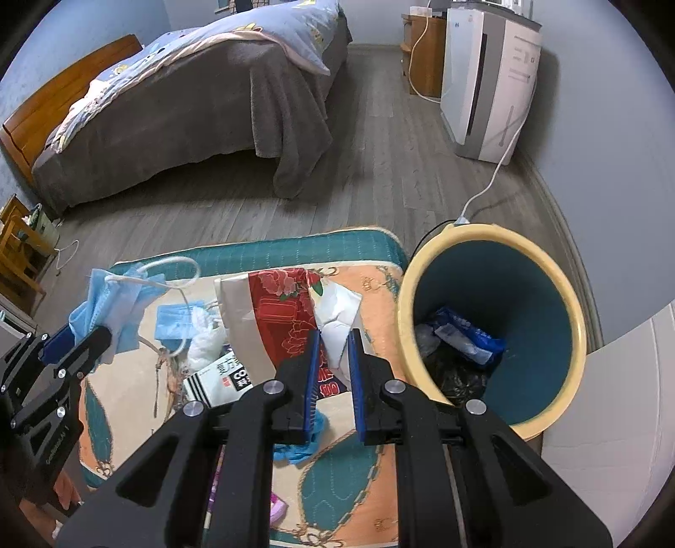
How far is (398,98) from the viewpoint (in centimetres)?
110.8

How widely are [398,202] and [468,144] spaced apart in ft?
1.32

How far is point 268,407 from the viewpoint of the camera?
69 mm

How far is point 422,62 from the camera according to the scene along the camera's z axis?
3.136 feet

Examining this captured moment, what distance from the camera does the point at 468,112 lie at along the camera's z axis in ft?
2.12

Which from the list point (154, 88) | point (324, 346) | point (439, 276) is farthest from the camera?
point (154, 88)

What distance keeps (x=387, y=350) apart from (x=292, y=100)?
638 millimetres

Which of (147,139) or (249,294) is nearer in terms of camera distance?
(249,294)

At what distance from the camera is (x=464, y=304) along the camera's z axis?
39.9 cm

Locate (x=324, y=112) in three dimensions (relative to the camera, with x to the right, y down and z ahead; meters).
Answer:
(-0.033, -0.578, 0.788)

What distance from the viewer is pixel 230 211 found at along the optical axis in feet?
2.42

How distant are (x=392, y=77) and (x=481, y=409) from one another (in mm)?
1913

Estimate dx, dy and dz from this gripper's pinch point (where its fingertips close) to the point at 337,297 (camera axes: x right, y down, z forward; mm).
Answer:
(1, -25, 0)

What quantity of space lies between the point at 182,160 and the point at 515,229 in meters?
1.07

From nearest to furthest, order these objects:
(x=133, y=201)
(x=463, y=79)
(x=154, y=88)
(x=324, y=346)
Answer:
(x=324, y=346) → (x=154, y=88) → (x=463, y=79) → (x=133, y=201)

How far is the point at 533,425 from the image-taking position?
0.17m

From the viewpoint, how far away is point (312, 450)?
0.20 metres

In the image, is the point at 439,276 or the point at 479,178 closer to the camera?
the point at 439,276

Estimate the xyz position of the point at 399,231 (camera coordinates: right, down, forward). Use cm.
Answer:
(16.5, -11.3, 63.7)

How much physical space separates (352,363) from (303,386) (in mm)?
24

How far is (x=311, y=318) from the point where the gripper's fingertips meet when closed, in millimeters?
20

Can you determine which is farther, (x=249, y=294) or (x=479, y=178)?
(x=479, y=178)

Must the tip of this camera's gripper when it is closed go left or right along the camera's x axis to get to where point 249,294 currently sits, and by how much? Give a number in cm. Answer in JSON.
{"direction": "left", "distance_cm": 4.2}

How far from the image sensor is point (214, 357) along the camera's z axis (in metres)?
0.26

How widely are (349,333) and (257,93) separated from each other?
0.62 meters

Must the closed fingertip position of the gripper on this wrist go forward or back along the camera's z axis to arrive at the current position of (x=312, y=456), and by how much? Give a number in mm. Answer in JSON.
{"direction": "forward", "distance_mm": 77}

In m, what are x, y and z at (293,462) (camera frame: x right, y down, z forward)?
(-0.038, 0.178, 0.199)
